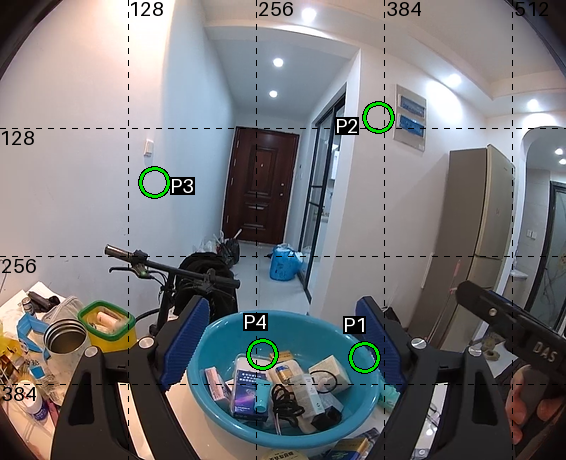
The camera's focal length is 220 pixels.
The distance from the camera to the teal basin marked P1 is 37 centimetres.
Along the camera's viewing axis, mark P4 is 45 centimetres out.
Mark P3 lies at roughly 117 centimetres from the camera.
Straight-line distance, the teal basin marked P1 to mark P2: 155 centimetres.
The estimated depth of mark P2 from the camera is 129 centimetres.
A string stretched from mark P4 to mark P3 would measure 122 centimetres.
